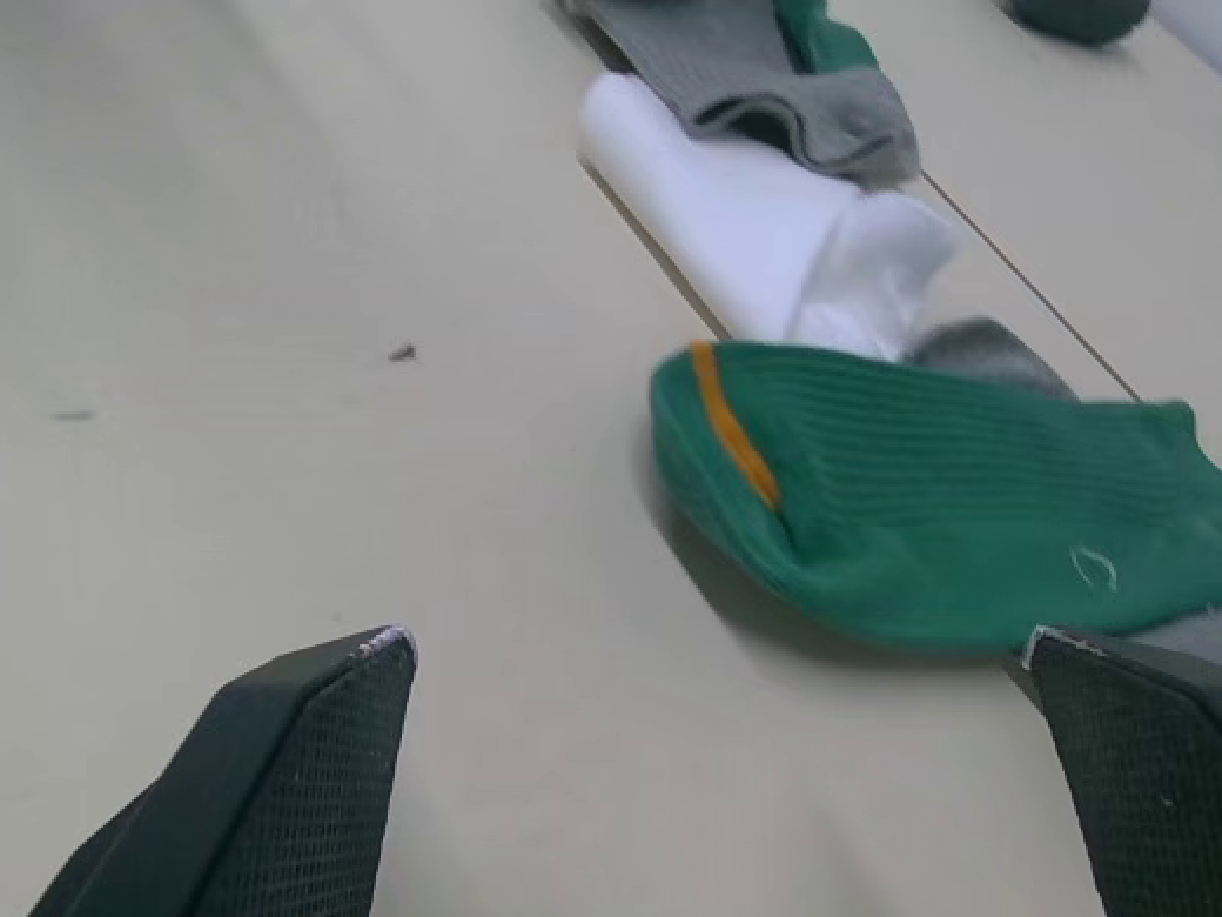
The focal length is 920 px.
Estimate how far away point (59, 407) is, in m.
0.148
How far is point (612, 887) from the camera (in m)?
0.136
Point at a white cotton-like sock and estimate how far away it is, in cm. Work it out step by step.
Location: (741, 217)
Opposite edges: (591, 166), (914, 308)
Apparent size = √((914 − 591)² + (308 − 166)²) = 353 px
True size ≈ 9.4 cm
Depth = focal length × true size / apparent size = 920 × 9.4 / 353 = 24.5 cm
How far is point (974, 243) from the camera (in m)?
0.302
